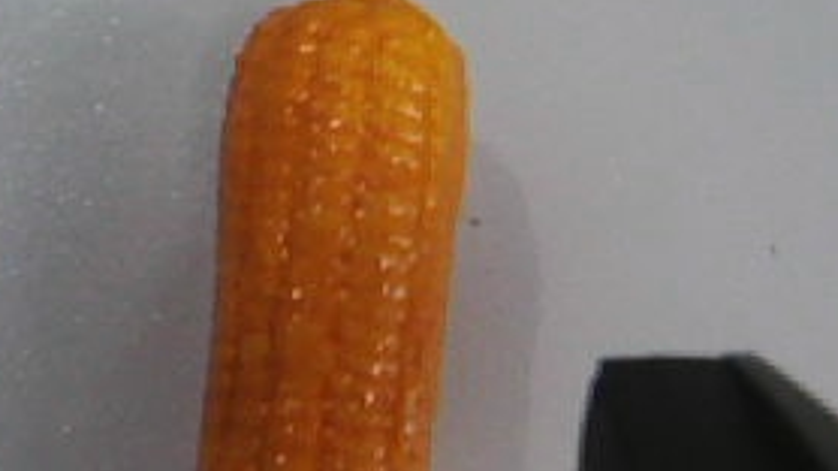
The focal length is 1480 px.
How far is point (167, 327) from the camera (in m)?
0.289
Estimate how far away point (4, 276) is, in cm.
29.4
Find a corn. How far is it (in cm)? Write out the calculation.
Pixel: (348, 92)
Opposite edges: (206, 391), (435, 410)
Span in the image = sqrt((435 - 206)^2 + (410 - 391)^2) = 230 px
Physical span: about 3.8 cm
Depth = focal length * physical span / span in the image = 1480 * 3.8 / 230 = 24.5 cm
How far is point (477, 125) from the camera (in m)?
0.297
